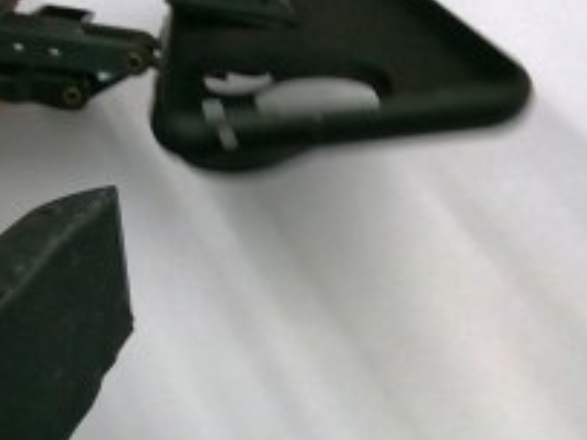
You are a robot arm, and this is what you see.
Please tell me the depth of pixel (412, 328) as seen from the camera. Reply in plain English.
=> The distance between the camera and pixel (412, 328) comes out to 24.1 cm.
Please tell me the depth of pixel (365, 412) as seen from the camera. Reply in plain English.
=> The distance between the camera and pixel (365, 412) comes out to 23.2 cm.
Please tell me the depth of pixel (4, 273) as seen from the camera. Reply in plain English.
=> The distance between the camera and pixel (4, 273) comes out to 7.2 cm.
